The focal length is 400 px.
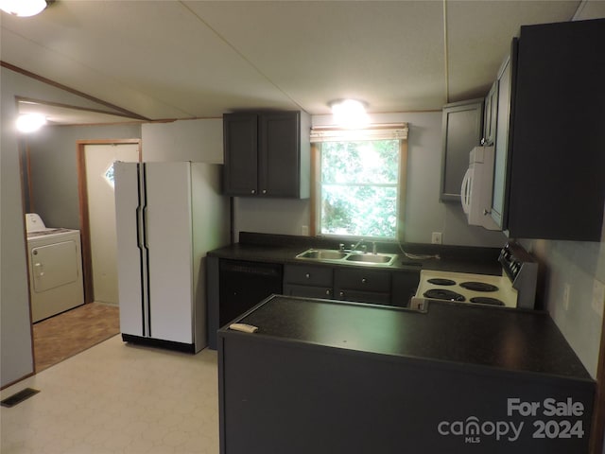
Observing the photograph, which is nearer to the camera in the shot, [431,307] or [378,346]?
[378,346]

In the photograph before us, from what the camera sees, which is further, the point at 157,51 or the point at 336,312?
the point at 157,51

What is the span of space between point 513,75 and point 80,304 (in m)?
4.97

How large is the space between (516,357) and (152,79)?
9.78 ft

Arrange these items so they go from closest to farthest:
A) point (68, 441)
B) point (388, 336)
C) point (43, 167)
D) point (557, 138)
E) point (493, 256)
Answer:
point (557, 138) → point (388, 336) → point (68, 441) → point (493, 256) → point (43, 167)

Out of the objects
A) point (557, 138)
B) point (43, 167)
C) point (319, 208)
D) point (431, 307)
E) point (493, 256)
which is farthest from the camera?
point (43, 167)

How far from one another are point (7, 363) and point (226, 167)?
2248 millimetres

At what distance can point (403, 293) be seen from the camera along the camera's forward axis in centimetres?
295

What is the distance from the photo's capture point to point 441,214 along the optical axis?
11.2ft

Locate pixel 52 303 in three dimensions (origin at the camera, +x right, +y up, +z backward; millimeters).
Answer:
(-2730, -831, -4371)

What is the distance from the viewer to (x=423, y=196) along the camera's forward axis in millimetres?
3467

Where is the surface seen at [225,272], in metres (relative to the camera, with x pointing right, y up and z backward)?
(-0.67, -0.40, -3.48)

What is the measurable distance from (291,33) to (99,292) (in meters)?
4.06

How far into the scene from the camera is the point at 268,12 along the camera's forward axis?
200 cm

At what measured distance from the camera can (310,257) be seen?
351cm

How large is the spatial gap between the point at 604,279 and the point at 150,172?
3.12 metres

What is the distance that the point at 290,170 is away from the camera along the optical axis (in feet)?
11.5

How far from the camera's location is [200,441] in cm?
234

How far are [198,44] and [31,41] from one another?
1.11 m

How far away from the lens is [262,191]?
363cm

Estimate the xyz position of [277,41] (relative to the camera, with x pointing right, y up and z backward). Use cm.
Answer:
(-14, 106, -228)

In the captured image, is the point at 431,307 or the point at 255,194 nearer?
the point at 431,307

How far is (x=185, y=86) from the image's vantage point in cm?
314
